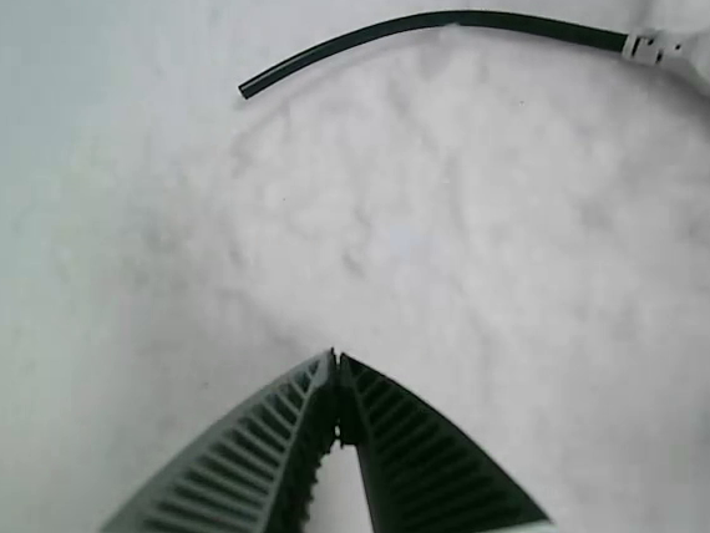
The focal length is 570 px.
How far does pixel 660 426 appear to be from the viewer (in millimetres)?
131

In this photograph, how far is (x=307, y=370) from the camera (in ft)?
0.400

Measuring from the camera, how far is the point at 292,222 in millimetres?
160

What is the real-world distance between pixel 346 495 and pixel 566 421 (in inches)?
2.23

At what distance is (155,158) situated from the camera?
6.88 inches

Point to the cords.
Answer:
[444,19]

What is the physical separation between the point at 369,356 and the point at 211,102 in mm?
91

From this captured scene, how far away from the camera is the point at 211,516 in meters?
0.083

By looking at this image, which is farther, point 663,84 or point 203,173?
point 203,173

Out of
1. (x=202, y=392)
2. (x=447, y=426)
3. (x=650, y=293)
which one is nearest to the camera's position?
(x=447, y=426)

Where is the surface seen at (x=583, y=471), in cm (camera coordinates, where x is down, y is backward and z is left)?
(4.8, -13.3, -5.3)

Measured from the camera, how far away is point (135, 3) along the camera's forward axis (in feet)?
0.606

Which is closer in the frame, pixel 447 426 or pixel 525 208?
pixel 447 426

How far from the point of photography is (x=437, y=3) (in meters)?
0.158

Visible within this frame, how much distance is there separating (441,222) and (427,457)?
7.0cm

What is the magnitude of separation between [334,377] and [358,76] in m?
0.087

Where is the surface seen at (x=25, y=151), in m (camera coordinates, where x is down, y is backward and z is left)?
(-0.038, -0.188, 0.108)

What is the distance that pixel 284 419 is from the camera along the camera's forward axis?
107 millimetres
